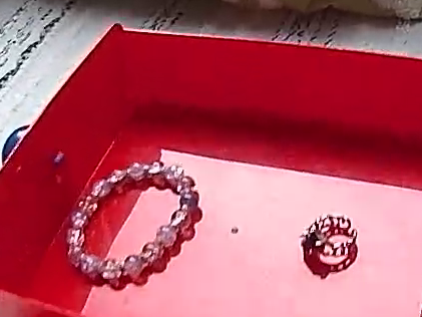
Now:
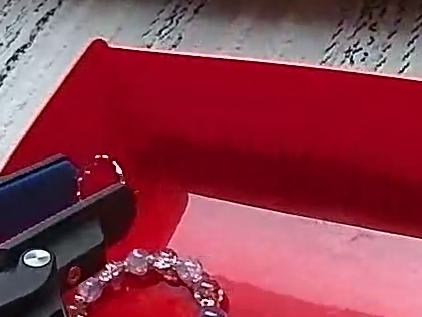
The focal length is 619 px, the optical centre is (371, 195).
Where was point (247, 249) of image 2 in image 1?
[212, 164]
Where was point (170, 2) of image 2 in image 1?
[153, 16]
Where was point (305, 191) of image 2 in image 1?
[251, 130]
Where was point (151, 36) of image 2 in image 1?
hidden
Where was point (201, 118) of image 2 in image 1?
[184, 81]
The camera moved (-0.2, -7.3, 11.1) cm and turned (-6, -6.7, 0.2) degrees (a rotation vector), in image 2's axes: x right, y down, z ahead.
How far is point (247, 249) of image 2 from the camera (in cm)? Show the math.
Match in image 1: (212, 164)
Lens distortion: small
Without the rotation = (212, 164) rotated by (6, 6.7, -0.2) degrees = (286, 100)
Shift in y = 100 − 249 = -149 px
Pixels from centre = 100 − 195 = -95 px
Depth = (focal length × move down − pixels from centre × move ahead) / shift = (619 × (-7.3) − (-95) × 11.1) / (-149) = (-4518.7 − (-1054.5)) / (-149) = -3464.2 / (-149) = 23.2 cm
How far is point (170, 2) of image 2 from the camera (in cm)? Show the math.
Match in image 1: (153, 16)
Lens distortion: too large to triangulate
Depth by eye ≈ 32.9 cm
